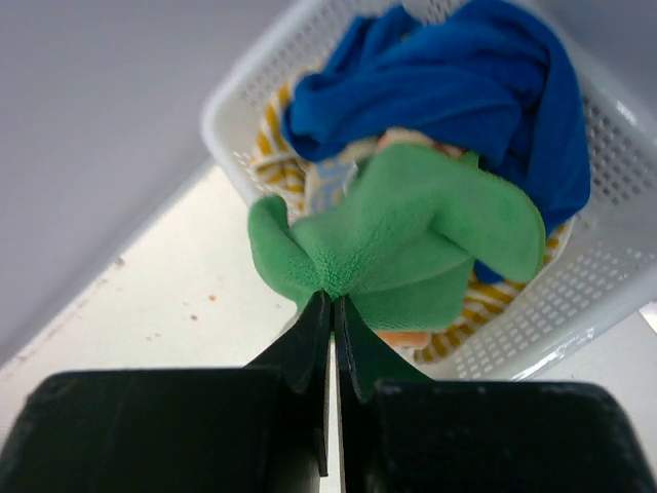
Question: Measure how far the spot at pixel column 486, row 344 and the white basket near column 606, row 277 are from each other. I need it in meters.
Answer: 0.102 m

Question: Looking at this photo, what's the depth of the white basket near column 606, row 277 in meters?
Answer: 0.293 m

Question: Tell me the depth offset from the spot at pixel column 613, row 153 to the spot at pixel column 237, row 93. I need it in meters.
Answer: 0.077 m

Question: closest to cam between the spot at pixel column 336, row 312 and the spot at pixel column 486, row 344?
Answer: the spot at pixel column 336, row 312

Question: How big is the depth gap between the spot at pixel column 286, row 313 and the spot at pixel column 369, row 61 in meters?
Answer: 0.141 m

